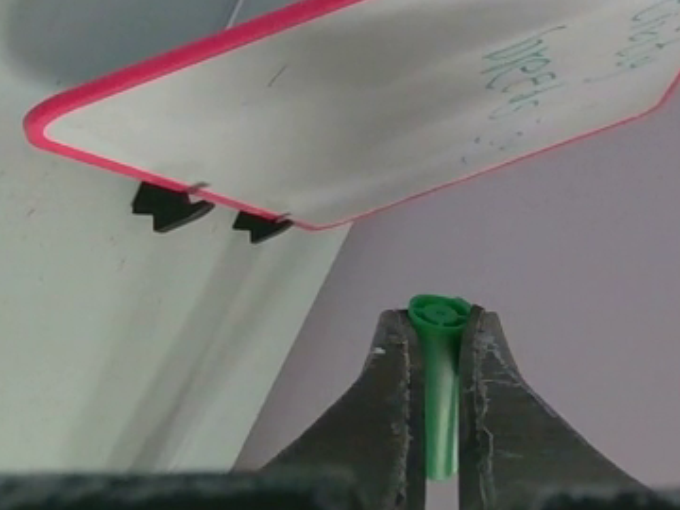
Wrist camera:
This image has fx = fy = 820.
**How far off is the point at (414, 208) from whoever took this picture? Answer in a sentence.**
That's 94.8 cm.

**Which is nearer to the camera, would you say: the point at (578, 365) or the point at (671, 68)? Tell me briefly.**
the point at (671, 68)

**Of the point at (16, 265) and the point at (609, 110), which has the smaller depth? Answer in a sentence.**
I'd say the point at (16, 265).

**Estimate how far from the lens the point at (652, 152) is. Tell me briefly.**
Looks like 92.6 cm.

**What distance is the point at (520, 25) from the camera at? Tell me briefly.**
33.4 cm.

